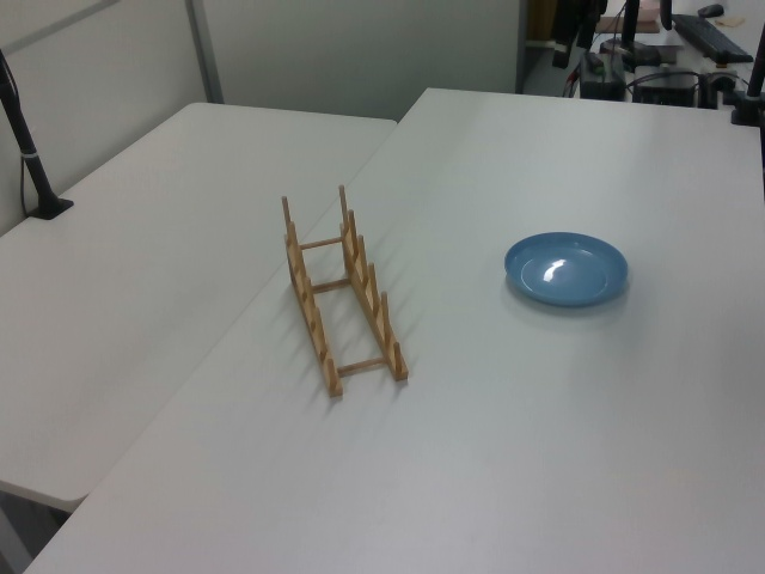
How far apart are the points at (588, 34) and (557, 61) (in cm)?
9.9
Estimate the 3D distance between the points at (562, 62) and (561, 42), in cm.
3.7
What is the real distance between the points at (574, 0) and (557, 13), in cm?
2.7
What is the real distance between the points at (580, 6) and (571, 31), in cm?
3.3
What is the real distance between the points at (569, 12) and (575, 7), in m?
0.009
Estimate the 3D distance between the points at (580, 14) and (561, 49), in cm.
5.1
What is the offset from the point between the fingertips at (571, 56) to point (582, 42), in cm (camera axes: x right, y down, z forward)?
2.2, -2.9, 2.4
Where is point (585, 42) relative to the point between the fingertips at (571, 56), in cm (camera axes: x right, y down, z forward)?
2.6, -2.9, 2.2
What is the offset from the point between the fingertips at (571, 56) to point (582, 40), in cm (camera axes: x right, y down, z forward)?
2.2, -3.2, 2.2
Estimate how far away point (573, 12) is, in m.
0.972
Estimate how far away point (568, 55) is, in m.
1.028
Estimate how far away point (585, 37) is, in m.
1.096
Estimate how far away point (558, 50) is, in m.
1.025
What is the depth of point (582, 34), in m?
1.095
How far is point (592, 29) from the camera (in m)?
1.084
